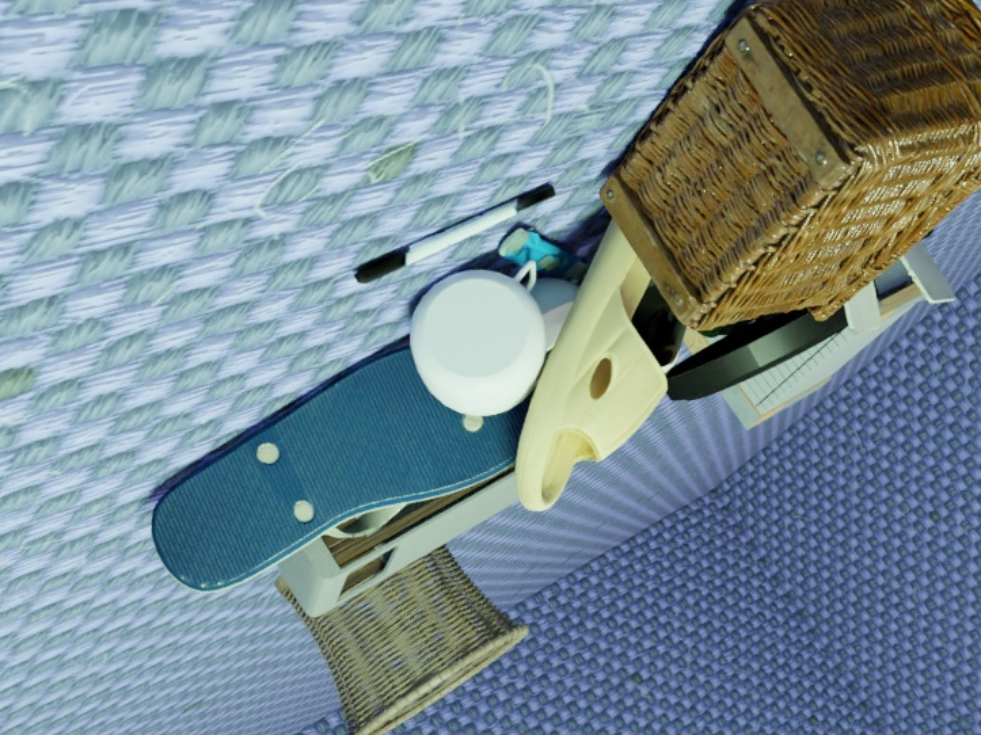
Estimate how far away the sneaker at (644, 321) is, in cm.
104.7
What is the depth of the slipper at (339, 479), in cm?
91.8
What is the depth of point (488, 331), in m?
0.845
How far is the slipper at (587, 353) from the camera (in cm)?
91.9
